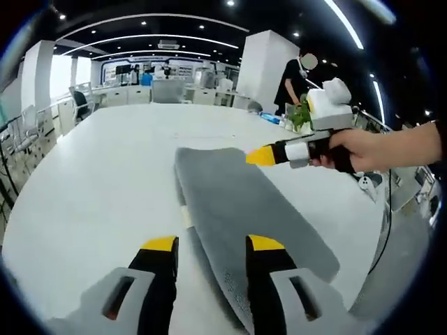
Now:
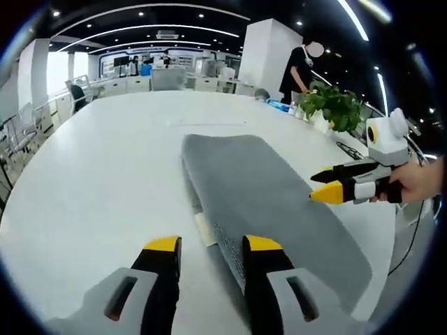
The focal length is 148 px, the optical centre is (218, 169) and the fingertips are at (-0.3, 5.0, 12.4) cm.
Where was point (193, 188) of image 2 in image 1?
[183, 196]
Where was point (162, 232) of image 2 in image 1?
[157, 233]
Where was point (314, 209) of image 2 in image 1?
[286, 213]
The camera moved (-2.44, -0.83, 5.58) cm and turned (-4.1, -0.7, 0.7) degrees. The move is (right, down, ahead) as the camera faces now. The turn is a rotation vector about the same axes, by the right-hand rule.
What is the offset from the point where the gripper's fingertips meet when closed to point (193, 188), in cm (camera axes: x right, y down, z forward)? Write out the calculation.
Same point in image 1: (183, 196)
Lens distortion: small
Corrected for the turn = (183, 196) rotated by (4.1, 0.7, -0.7) degrees = (186, 186)
Disparity in x = 186 − 193 = -7 px, too small to triangulate
Depth by eye ≈ 19.5 cm
Right of the camera = (x − centre x) × depth / focal length = (193 − 218) × 19.5 / 148 = -3.3 cm
Down from the camera = (y − centre y) × depth / focal length = (188 − 169) × 19.5 / 148 = 2.5 cm
Offset = (right, down, depth) − fingertips = (-3.3, 2.5, 19.5) − (-0.3, 5.0, 12.4) = (-3.0, -2.5, 7.1) cm
Would closing now pinch that exact spot? no
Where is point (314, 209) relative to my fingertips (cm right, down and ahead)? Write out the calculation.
Same point in image 1: (286, 213)
Lens distortion: too large to triangulate
Depth by eye ≈ 16.3 cm
Right of the camera ≈ 12.9 cm
Down from the camera ≈ 5.3 cm
Offset = (right, down, depth) − fingertips = (12.9, 5.3, 16.3) − (-0.3, 5.0, 12.4) = (13.2, 0.3, 3.9) cm
Would closing now pinch that exact spot? no
